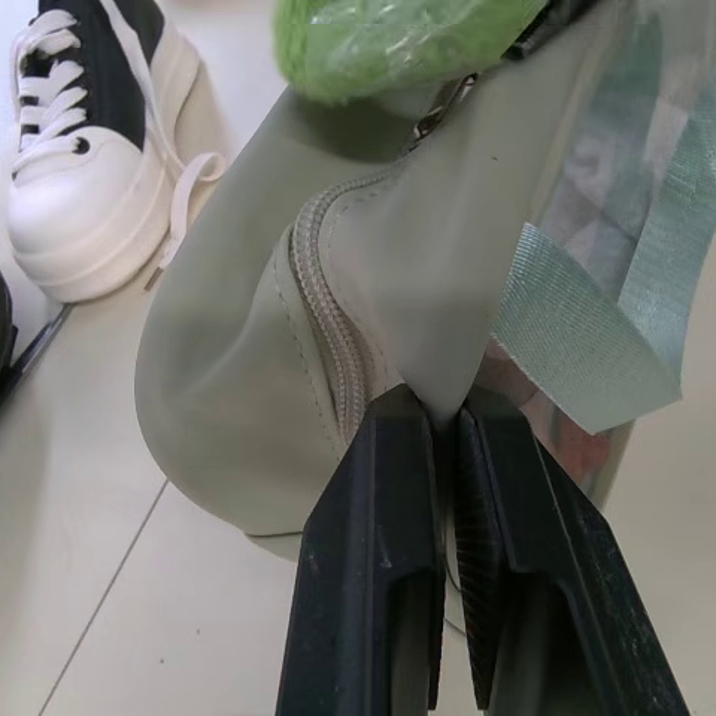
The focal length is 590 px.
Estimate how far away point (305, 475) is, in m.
0.12
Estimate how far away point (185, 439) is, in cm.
12.2
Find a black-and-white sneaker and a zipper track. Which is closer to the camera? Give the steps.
Black-and-white sneaker: pixel (88, 151), depth ≈ 33.6 cm
Zipper track: pixel (327, 321), depth ≈ 10.2 cm
Compare the depths: 10.2 < 33.6
Answer: zipper track
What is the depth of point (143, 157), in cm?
35.8
